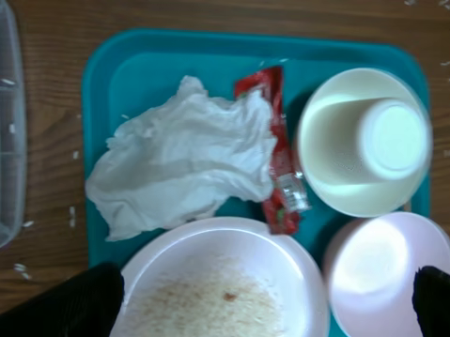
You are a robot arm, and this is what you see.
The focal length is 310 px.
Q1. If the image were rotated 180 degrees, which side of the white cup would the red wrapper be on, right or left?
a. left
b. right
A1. b

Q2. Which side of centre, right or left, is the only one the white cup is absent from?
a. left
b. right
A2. a

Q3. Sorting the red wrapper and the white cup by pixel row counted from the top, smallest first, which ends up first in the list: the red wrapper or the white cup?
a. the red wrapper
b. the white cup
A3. b

